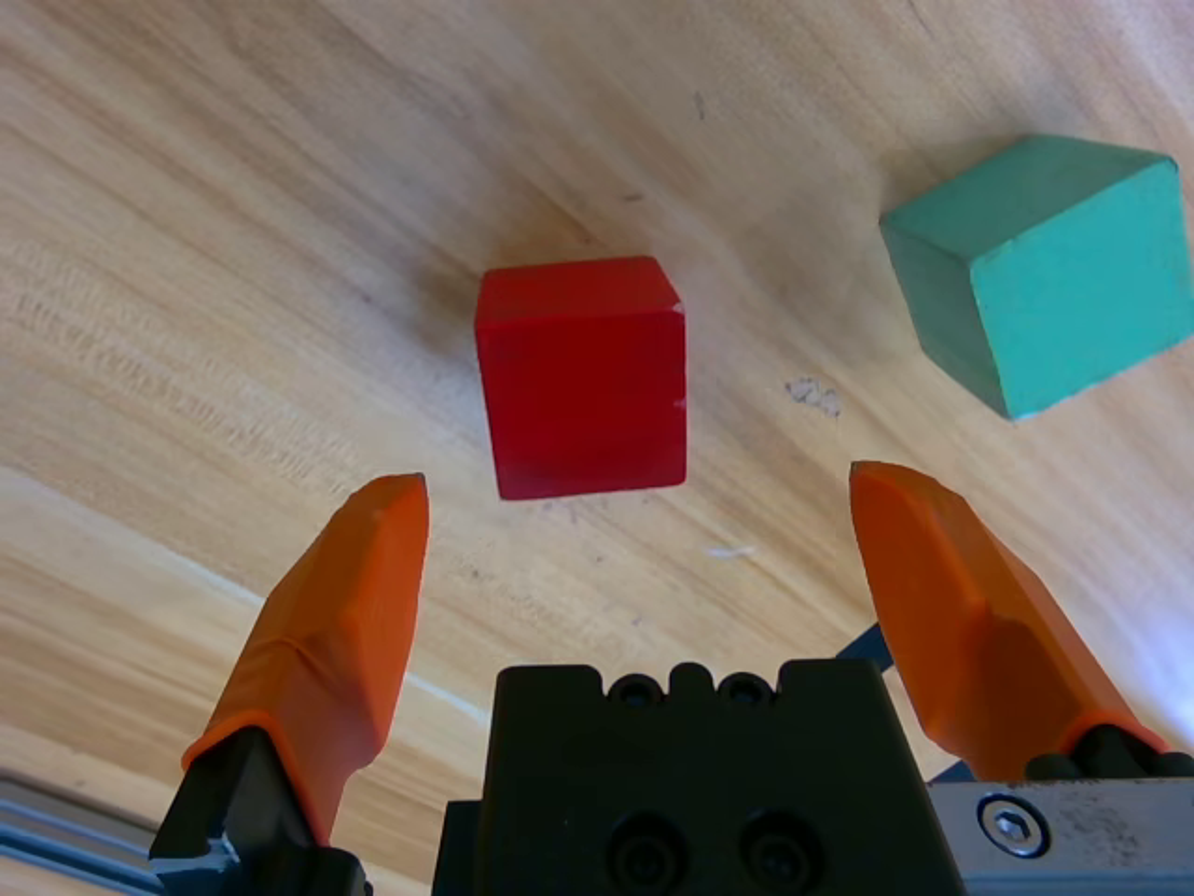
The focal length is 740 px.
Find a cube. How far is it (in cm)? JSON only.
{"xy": [1041, 266], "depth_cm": 14.0}
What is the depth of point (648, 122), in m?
0.159
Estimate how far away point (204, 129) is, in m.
0.153
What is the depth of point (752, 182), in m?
0.167
